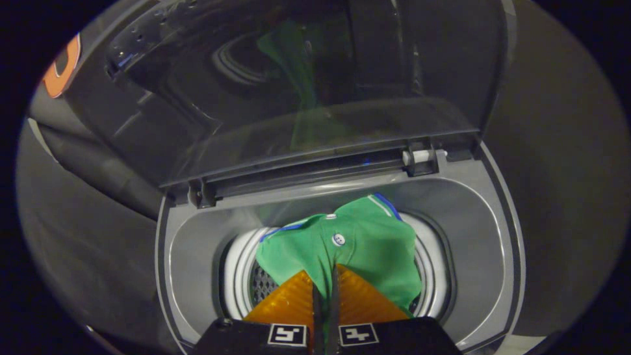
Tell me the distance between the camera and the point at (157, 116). ~137 millimeters.
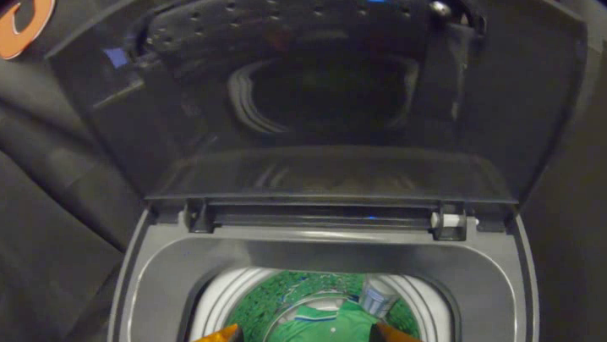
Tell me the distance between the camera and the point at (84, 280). ~649 millimeters.
